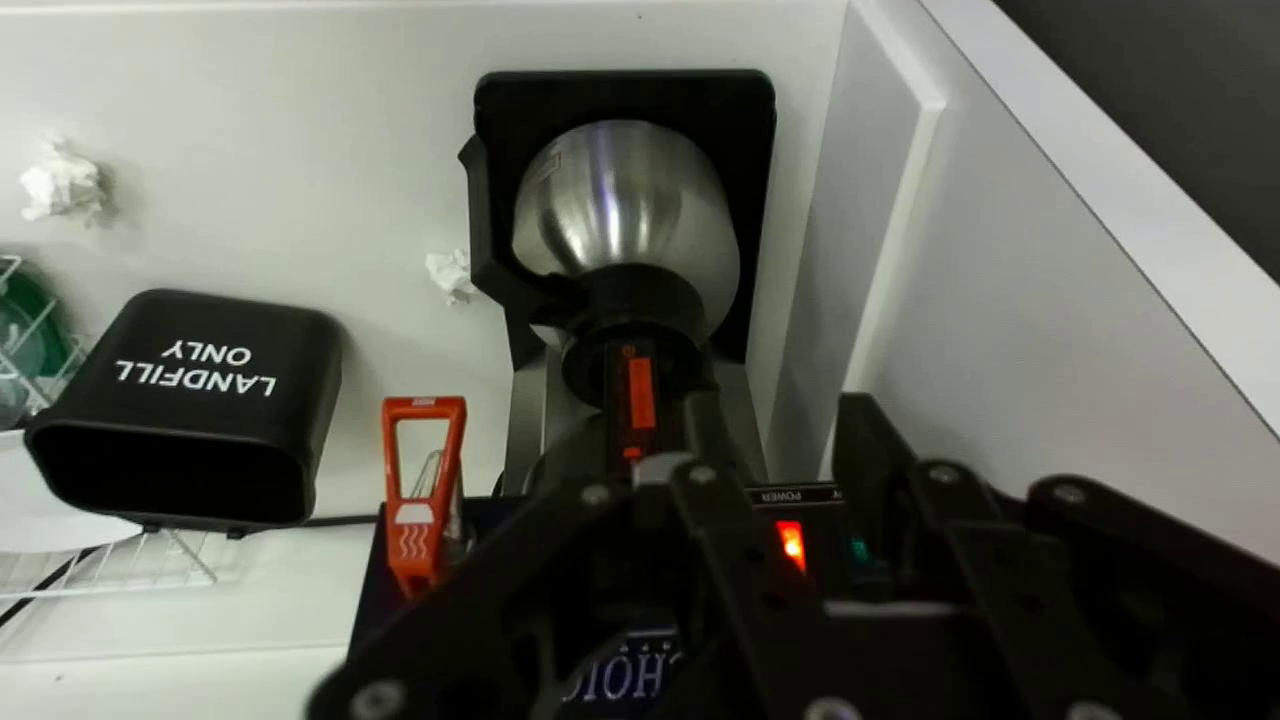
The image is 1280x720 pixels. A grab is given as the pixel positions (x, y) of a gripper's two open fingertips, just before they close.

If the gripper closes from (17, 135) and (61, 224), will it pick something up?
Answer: Yes

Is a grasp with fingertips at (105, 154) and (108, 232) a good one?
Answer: No

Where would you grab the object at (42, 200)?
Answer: [[17, 175], [118, 201]]

